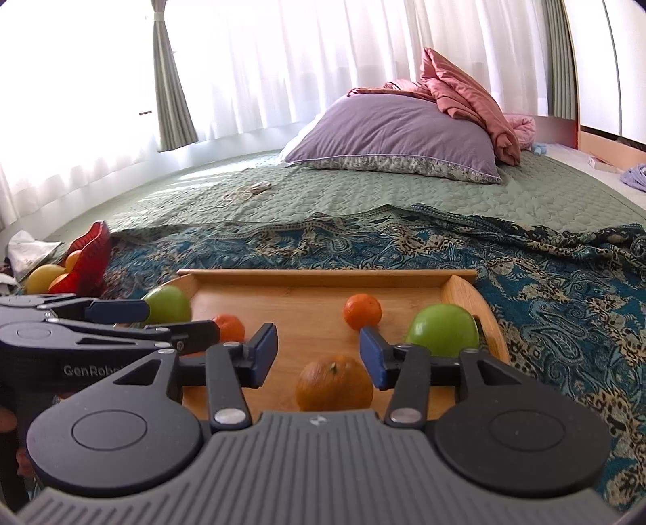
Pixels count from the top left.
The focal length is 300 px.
[request] In this picture, how far from the camera is the red ribbed bowl @ (91, 254)? I need it in centimetres.
[reply] It's about 36.6 cm away.
[request] I want the depth gap: how far behind the duller orange @ (334, 382) is the spot at pixel (535, 99)? I need it in centimetres.
[reply] The gap is 94.2 cm.
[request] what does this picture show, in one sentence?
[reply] it shows black grippers in front of a wooden tray of fruit on a bed in a bright room.
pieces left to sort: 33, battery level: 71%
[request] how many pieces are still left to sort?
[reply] there are 33 pieces left to sort.
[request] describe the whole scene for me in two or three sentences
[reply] a wooden tray holding green and orange fruit sits on a dark patterned cloth spread over a bed, with black gripper jaws in the foreground. a second gripper reaches in from the left, near a red container with yellow fruit. behind the tray there's a purple pillow, a pinkish quilt and bright windows with sheer white curtains.
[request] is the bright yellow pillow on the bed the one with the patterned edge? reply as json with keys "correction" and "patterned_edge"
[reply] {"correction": "the pillow is purple, not bright yellow", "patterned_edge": true}
[request] Need depth of the spot at pixel (106, 320) from the camera. I need it in centimetres.
[reply] 18.7 cm, roughly.
